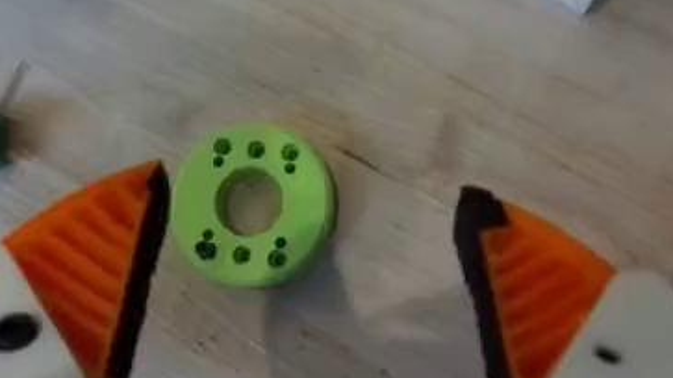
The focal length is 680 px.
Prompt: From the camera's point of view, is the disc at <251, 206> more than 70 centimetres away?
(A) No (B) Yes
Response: (A)

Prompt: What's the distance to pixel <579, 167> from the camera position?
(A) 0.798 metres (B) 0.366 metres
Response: (B)

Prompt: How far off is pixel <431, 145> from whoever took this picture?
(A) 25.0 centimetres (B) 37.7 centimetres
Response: (B)

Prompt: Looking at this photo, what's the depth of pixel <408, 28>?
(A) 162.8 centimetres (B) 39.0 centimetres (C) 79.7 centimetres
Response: (B)

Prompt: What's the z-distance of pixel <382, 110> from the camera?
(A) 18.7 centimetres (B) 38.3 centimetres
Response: (B)

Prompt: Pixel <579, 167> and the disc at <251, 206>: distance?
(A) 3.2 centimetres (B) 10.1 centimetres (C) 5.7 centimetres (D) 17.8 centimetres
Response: (D)

